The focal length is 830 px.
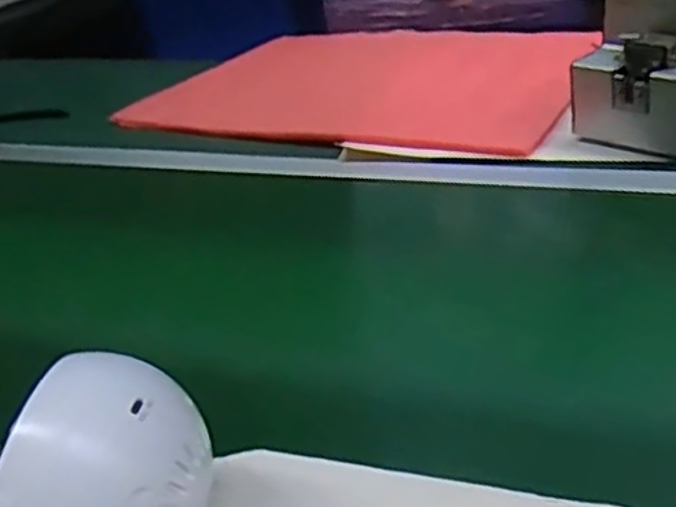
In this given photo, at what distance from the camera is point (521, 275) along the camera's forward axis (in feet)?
4.44

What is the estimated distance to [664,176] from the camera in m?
0.76

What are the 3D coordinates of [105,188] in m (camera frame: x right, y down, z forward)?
(-0.336, -0.093, 1.214)

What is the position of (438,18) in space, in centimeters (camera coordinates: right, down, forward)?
(14.5, -33.7, 118.0)

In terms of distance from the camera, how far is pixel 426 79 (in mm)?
1001

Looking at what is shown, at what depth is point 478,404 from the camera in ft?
4.70

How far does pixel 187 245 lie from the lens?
132.5cm

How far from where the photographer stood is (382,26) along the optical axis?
1.23 metres

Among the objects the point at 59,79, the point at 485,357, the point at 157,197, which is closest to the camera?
the point at 59,79

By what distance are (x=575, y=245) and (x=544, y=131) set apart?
502 mm

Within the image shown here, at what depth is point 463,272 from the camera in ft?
4.53

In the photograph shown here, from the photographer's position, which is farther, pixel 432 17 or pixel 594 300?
pixel 594 300

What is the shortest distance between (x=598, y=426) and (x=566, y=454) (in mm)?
74

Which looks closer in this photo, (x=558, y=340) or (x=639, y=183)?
(x=639, y=183)

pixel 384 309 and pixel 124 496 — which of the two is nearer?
pixel 124 496

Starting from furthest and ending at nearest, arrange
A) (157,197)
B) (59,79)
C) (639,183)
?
(157,197), (59,79), (639,183)

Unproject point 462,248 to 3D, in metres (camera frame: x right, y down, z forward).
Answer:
(0.206, -0.009, 1.364)

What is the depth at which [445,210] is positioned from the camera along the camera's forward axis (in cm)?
134.1

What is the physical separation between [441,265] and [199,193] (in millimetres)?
415

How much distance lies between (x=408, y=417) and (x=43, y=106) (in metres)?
0.80

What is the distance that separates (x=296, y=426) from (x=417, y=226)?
0.43m

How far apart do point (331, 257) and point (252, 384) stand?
0.885ft

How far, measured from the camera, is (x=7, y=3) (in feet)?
7.13
